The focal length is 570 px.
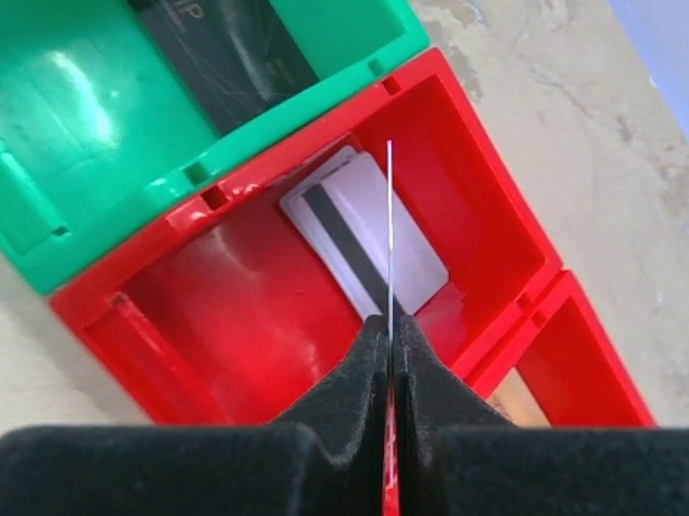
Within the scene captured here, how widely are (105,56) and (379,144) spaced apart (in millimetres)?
131

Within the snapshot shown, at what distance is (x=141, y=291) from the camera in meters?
0.247

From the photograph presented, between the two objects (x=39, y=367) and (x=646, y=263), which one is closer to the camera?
(x=39, y=367)

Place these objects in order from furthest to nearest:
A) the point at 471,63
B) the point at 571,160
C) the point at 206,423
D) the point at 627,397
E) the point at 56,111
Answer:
the point at 571,160 > the point at 471,63 > the point at 627,397 > the point at 56,111 > the point at 206,423

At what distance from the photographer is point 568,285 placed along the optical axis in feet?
0.852

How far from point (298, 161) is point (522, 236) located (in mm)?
116

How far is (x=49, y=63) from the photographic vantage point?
24.5cm

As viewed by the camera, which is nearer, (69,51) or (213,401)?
(213,401)

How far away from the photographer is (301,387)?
0.897 ft

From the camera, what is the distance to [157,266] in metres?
0.251

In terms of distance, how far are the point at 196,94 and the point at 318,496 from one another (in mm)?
254

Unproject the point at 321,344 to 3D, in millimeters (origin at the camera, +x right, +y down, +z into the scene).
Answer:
(-11, 43, 282)

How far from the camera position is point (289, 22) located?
0.288 m

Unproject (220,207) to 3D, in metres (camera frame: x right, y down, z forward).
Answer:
(-0.040, -0.016, 0.190)

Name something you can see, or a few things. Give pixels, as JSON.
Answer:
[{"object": "thin card", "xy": [390, 223]}]

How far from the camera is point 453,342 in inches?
9.67

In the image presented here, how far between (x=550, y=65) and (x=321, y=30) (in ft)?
0.665

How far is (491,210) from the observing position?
0.265 m
